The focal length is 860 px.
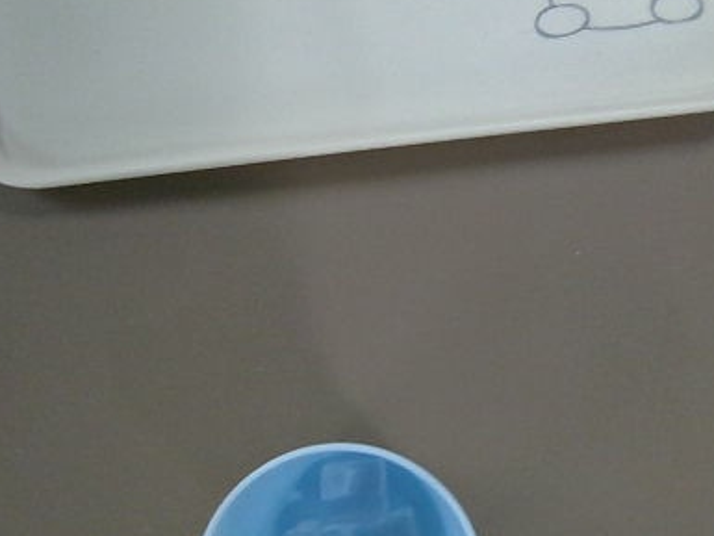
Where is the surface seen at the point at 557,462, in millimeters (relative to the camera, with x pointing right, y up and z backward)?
(71, -69, -299)

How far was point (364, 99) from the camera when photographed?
12.46 inches

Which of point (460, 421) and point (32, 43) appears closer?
point (460, 421)

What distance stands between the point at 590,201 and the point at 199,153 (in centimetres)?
14.3

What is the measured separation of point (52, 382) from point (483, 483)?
16.1 centimetres

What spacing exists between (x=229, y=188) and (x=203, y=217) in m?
0.015

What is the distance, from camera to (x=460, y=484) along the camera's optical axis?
30.0 cm

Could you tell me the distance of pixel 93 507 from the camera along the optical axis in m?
0.308

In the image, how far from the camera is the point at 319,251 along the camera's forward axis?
0.313m

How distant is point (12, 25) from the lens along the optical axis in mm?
329

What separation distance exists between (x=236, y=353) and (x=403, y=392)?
0.062 m

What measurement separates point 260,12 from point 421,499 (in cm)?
18.7

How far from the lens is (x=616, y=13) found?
31.4 cm

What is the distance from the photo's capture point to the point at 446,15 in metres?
0.318

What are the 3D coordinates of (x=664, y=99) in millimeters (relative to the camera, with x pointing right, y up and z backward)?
(110, 60, -309)

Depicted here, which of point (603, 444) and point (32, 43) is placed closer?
point (603, 444)

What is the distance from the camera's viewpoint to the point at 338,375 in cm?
30.7

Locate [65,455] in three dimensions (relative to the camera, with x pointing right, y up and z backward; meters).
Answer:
(-0.106, -0.068, -0.310)

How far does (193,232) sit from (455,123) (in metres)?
0.103

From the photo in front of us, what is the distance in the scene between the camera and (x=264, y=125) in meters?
0.318
